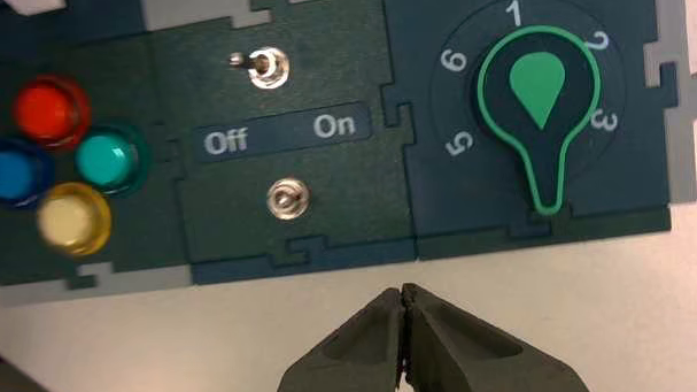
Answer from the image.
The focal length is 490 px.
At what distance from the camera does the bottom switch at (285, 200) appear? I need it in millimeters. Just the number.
202
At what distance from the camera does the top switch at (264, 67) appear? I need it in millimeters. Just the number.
195
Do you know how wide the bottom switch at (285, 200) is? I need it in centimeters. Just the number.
2
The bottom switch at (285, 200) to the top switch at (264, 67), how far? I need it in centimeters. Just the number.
5
